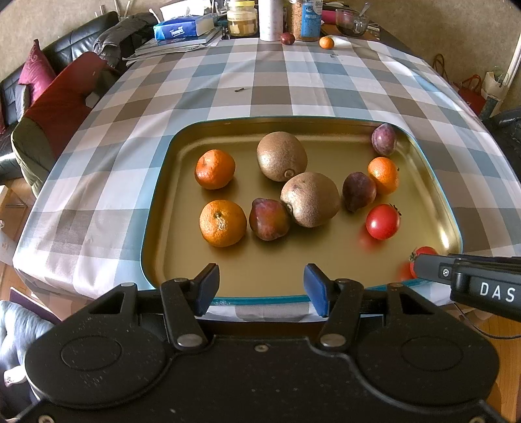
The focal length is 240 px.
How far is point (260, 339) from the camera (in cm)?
6.0
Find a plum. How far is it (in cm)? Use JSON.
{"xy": [384, 137], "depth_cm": 26.8}
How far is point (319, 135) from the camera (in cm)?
30.0
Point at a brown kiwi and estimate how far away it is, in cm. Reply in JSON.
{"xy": [281, 155], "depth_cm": 23.5}
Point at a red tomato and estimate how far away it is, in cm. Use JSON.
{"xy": [382, 222], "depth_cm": 20.9}
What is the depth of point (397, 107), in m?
0.360
